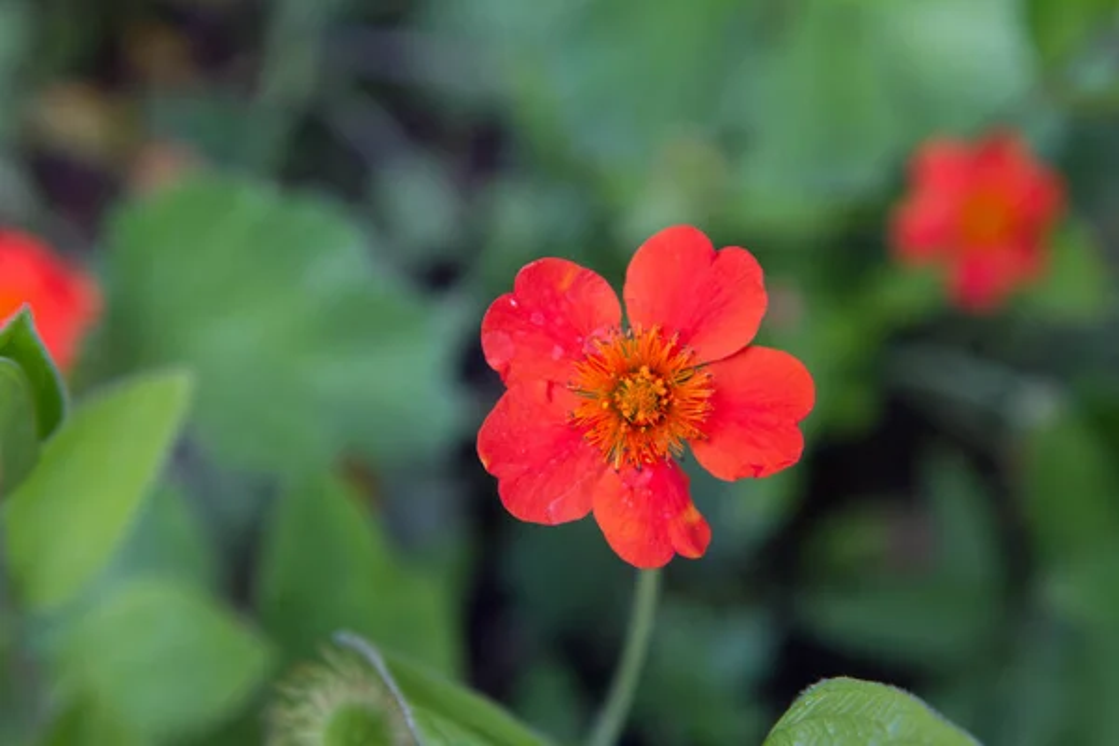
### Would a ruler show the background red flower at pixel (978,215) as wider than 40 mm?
nope

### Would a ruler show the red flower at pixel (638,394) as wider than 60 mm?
nope

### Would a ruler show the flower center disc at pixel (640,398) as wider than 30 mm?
nope

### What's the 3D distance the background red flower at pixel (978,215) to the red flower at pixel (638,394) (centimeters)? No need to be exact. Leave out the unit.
15

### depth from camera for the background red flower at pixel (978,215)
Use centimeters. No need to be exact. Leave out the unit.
31

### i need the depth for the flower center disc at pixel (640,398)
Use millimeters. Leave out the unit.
170

